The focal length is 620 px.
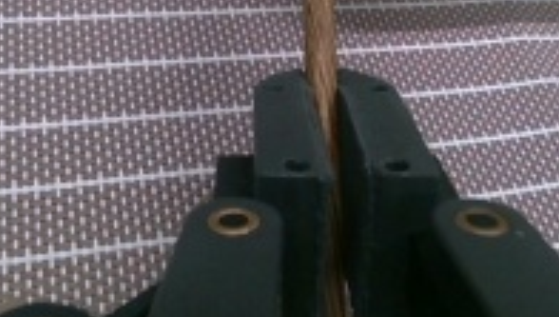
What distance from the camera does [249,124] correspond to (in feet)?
0.42

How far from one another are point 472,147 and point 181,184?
6.5 cm

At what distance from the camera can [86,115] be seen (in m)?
0.12

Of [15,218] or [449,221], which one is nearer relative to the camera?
[449,221]

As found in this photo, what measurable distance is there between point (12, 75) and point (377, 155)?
0.258 ft

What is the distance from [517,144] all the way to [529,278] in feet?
0.28

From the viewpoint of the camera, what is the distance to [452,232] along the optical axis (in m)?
0.07

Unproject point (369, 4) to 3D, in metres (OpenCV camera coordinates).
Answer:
(0.022, -0.038, 0.150)

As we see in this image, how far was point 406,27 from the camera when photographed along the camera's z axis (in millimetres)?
150

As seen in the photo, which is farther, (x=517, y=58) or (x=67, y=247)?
(x=517, y=58)

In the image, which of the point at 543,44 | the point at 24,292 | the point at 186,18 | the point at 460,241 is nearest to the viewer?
the point at 460,241

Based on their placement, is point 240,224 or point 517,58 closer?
point 240,224

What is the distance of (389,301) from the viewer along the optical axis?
8.0 centimetres

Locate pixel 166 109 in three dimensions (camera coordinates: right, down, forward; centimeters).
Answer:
(-2.3, -1.0, 12.5)

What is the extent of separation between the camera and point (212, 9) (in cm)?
13.8

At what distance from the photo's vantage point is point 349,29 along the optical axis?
14.5 cm

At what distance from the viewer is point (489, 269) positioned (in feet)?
0.21

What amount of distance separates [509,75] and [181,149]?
0.08 meters

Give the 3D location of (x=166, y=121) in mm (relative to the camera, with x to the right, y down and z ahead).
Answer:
(-23, -8, 124)

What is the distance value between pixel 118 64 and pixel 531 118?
0.312ft

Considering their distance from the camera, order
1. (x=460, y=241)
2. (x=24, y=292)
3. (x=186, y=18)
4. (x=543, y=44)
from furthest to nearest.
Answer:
(x=543, y=44)
(x=186, y=18)
(x=24, y=292)
(x=460, y=241)

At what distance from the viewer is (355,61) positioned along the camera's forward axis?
0.464 feet

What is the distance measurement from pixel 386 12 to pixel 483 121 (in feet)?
0.11
